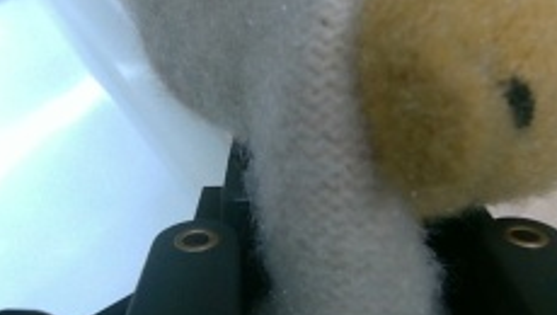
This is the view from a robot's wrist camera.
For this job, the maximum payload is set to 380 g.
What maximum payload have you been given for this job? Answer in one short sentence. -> The maximum payload is 380 g.
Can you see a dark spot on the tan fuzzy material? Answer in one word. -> Yes
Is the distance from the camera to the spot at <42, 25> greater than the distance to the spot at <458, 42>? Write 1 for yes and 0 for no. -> 1
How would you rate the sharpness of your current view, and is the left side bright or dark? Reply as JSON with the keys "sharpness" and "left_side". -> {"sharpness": "soft", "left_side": "bright"}
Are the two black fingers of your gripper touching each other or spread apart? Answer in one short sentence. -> The two black fingers are spread apart.
